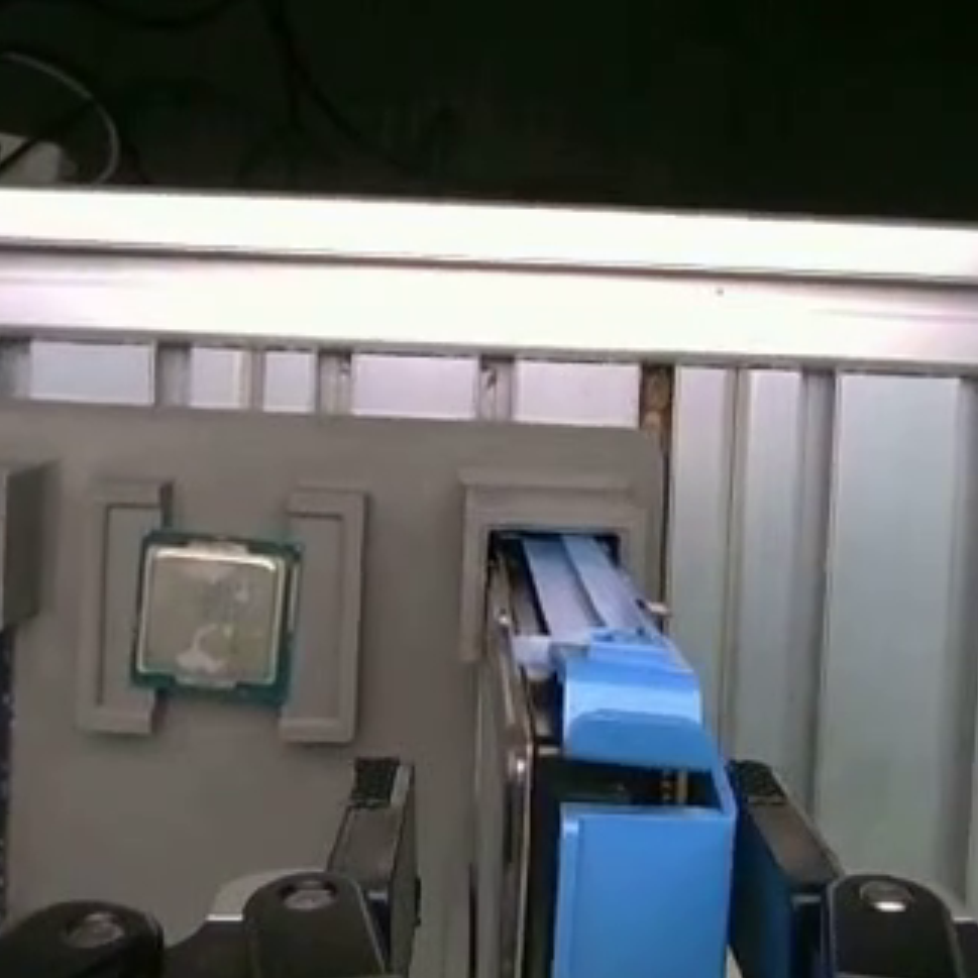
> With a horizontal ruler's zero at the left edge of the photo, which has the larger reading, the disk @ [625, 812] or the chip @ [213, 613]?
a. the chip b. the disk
b
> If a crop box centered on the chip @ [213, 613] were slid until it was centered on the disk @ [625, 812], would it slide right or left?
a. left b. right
b
